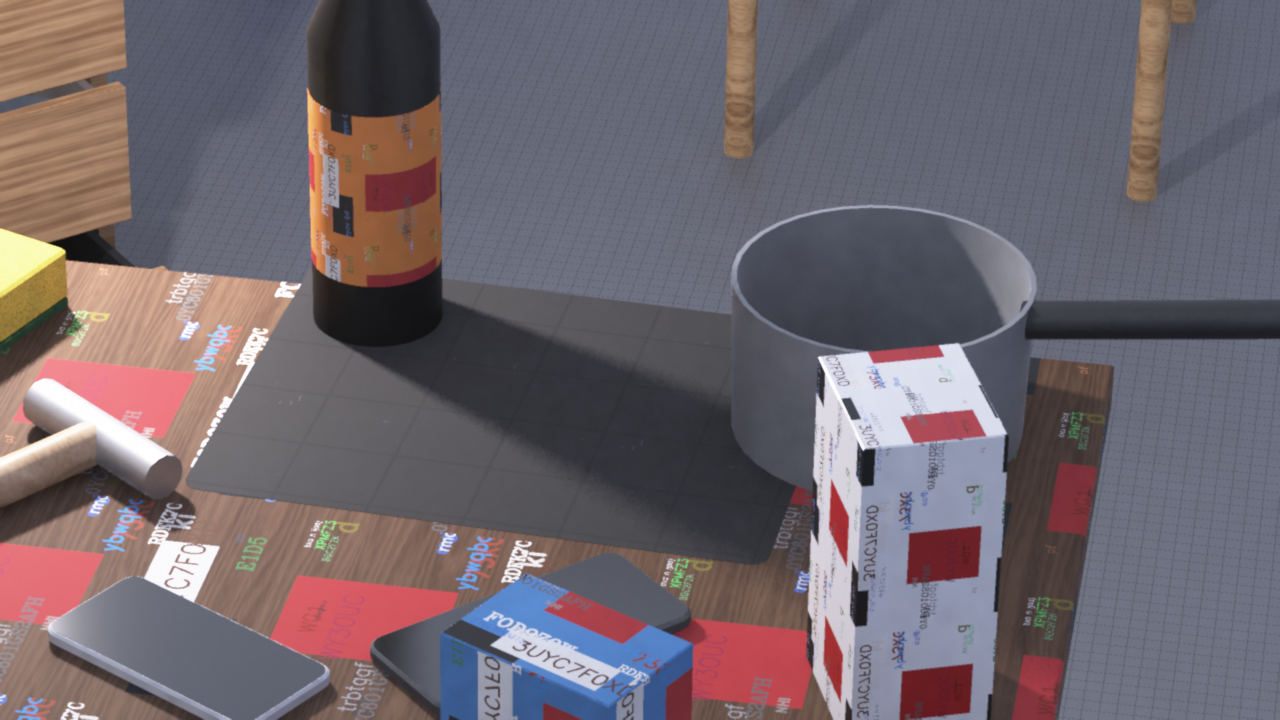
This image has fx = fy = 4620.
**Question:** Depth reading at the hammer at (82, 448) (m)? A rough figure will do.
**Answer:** 2.5 meters

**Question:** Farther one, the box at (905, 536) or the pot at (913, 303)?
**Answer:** the pot

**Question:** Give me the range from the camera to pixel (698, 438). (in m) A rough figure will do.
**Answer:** 2.6 meters

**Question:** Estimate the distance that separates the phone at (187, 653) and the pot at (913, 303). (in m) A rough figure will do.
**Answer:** 0.5 meters

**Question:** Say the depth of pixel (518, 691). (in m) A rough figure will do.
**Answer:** 2.1 meters

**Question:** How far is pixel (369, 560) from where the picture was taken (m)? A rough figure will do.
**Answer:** 2.5 meters

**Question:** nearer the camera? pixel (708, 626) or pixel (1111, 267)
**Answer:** pixel (708, 626)

